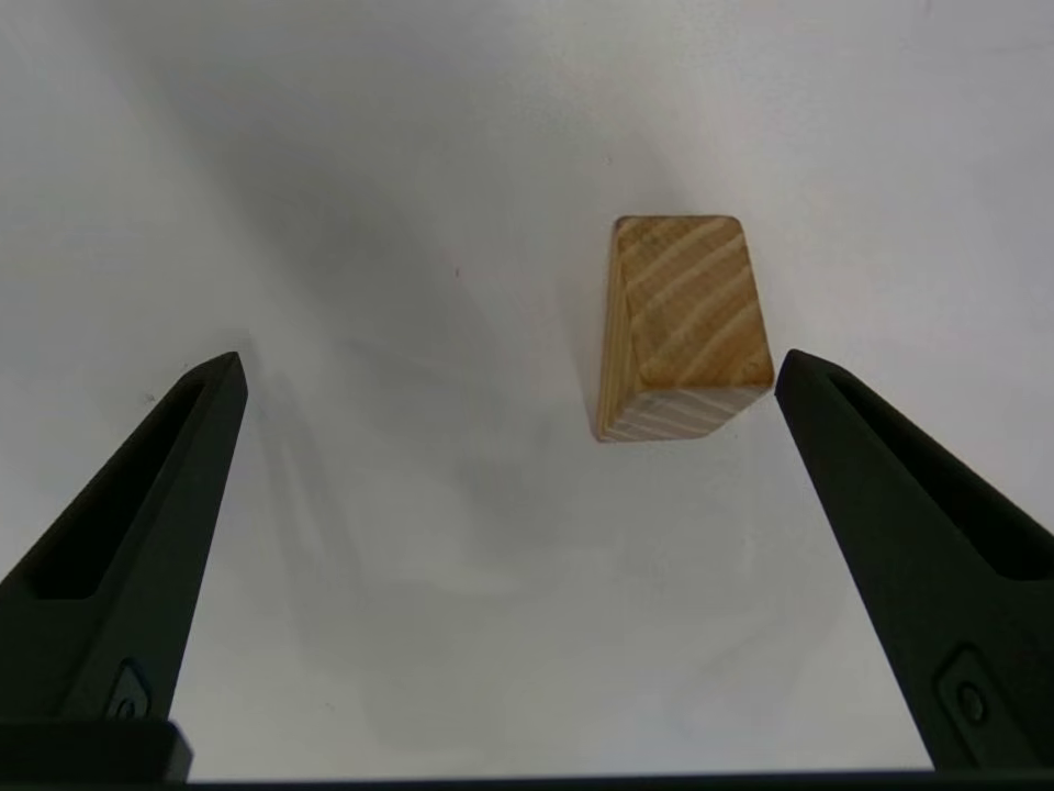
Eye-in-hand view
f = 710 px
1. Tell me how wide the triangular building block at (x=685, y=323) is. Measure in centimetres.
2.9 cm
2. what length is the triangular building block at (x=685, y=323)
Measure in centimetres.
4.6 cm
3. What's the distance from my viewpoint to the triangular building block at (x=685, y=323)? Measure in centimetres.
12.8 cm
